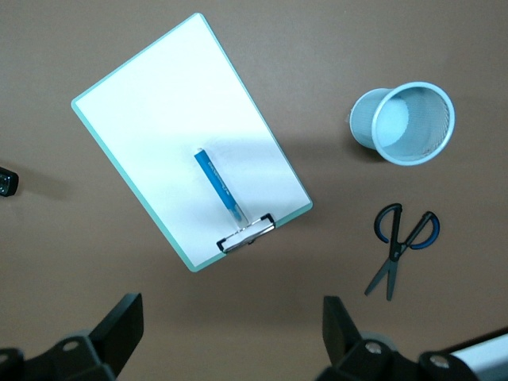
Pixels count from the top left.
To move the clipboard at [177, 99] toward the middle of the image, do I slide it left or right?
right

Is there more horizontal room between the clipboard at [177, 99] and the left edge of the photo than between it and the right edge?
no

